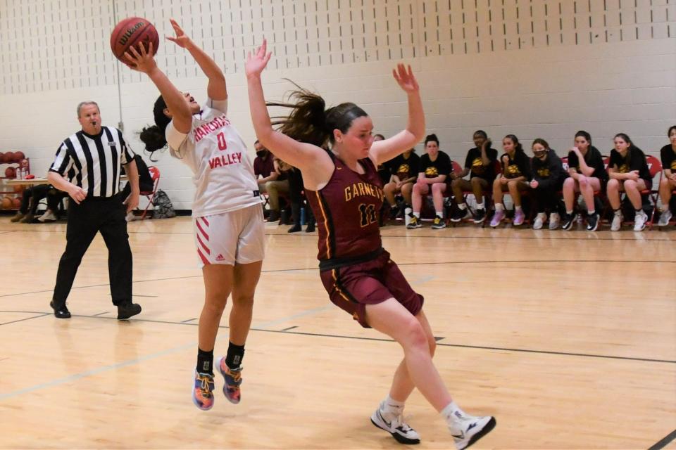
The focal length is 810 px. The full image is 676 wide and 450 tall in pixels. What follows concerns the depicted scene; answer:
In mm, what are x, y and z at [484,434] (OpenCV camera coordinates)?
(558, 799, 3094)

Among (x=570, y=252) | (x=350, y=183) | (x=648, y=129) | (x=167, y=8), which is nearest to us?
(x=350, y=183)

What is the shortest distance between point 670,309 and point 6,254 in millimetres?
8493

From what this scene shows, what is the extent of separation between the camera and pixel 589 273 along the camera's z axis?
7.52 m

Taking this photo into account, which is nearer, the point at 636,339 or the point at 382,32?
the point at 636,339

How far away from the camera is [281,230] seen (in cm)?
1253

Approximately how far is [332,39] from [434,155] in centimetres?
308

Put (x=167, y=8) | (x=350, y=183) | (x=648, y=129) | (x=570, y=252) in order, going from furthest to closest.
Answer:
(x=167, y=8)
(x=648, y=129)
(x=570, y=252)
(x=350, y=183)

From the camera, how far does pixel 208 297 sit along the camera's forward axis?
4.05 metres

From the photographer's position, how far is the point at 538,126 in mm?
12109

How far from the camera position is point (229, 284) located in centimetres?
406

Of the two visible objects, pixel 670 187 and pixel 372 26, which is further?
pixel 372 26

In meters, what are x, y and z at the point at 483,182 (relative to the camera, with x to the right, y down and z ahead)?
(2.09, -0.61, 11.67)

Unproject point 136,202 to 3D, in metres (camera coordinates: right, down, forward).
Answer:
(-1.63, -0.19, 6.61)

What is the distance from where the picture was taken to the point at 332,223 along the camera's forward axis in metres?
3.47

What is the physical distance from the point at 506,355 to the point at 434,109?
331 inches

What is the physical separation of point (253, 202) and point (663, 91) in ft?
29.1

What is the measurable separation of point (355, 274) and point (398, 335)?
0.33 m

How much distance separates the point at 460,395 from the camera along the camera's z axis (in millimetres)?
4098

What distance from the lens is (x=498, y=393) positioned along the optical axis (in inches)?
161

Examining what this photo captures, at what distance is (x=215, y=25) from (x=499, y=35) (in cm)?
535

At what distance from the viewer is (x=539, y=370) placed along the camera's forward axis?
4.46 m

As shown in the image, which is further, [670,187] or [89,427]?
[670,187]
